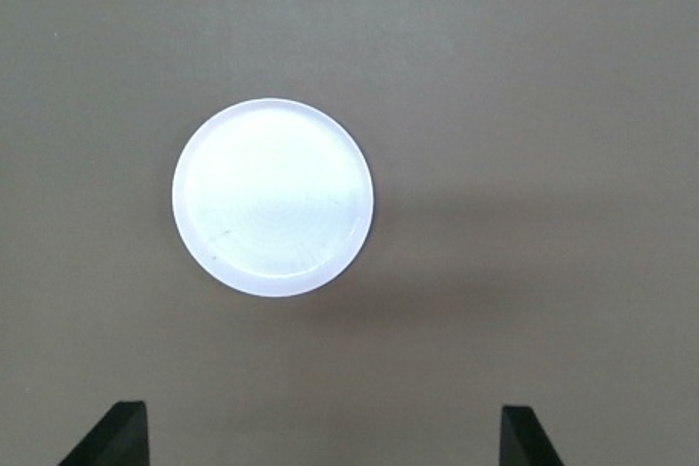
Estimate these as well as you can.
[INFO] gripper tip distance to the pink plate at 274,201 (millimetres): 406
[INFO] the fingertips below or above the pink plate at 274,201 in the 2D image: below
